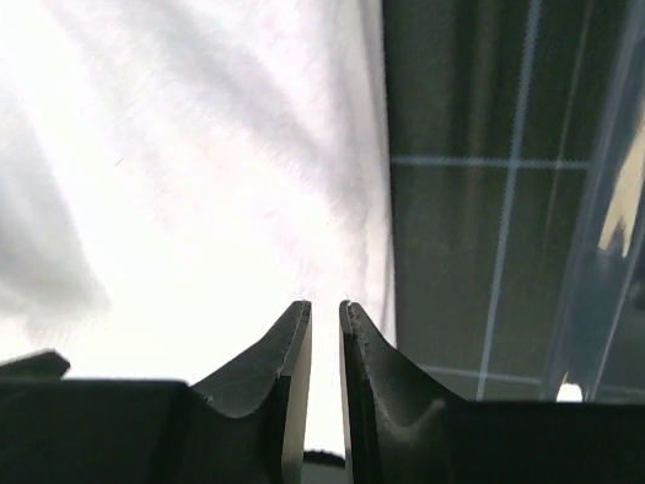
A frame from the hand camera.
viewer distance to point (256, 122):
18.0 centimeters
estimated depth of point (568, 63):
15.6 centimeters
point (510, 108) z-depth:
16.7 centimeters
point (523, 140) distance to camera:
17.1 centimeters
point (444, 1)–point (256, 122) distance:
7.6 centimeters
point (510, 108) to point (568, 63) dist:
2.2 centimeters
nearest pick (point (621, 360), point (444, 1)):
point (444, 1)
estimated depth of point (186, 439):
3.7 centimeters
